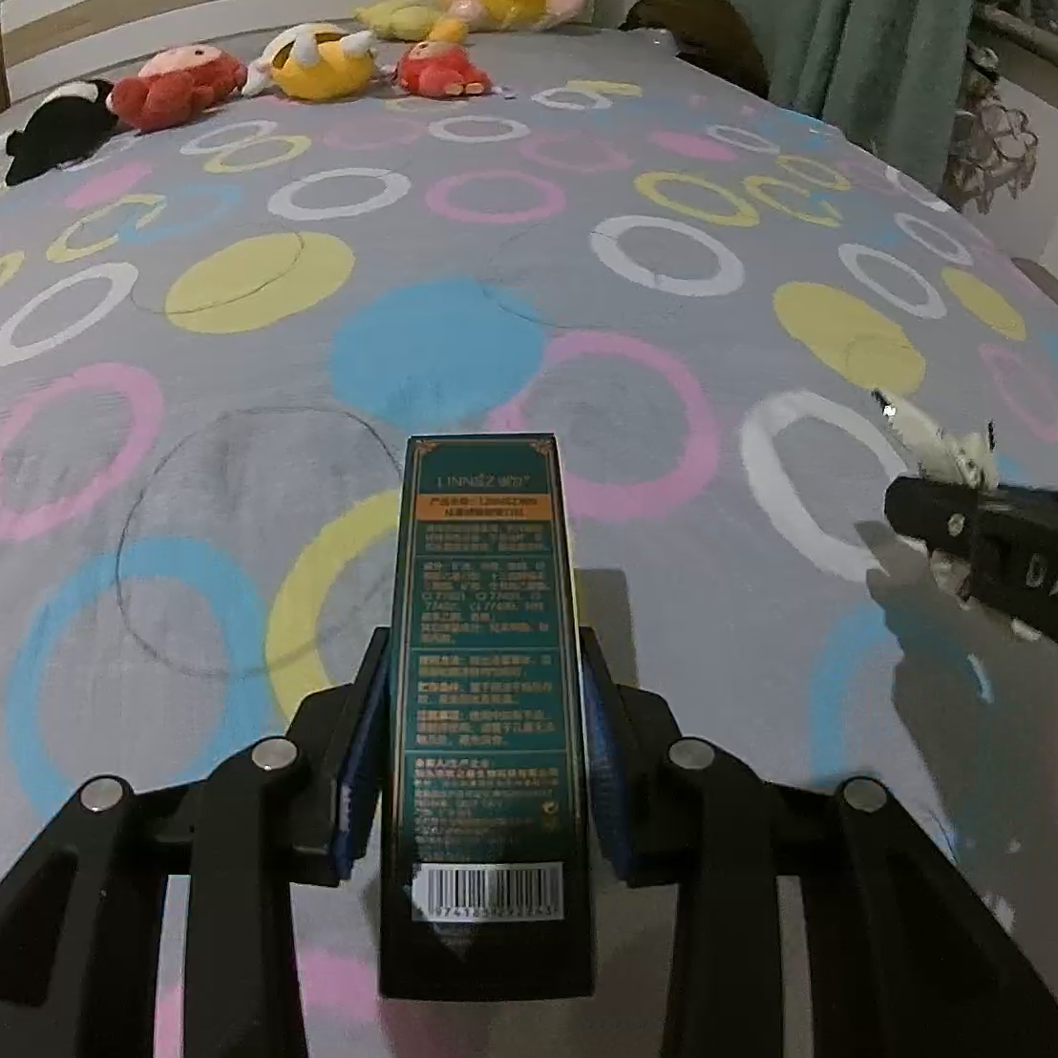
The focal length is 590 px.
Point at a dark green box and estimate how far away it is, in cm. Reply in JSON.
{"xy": [486, 835], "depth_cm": 8.4}
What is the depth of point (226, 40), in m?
1.127
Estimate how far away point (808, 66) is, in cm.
86.2
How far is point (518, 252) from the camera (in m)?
0.329
